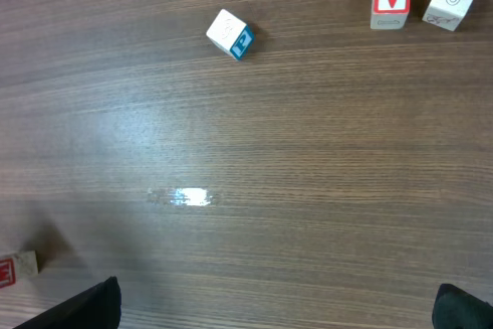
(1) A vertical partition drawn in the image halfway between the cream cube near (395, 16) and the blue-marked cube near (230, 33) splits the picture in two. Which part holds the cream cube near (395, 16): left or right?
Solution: Right
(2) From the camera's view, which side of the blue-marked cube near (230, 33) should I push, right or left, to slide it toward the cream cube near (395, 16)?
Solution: Left
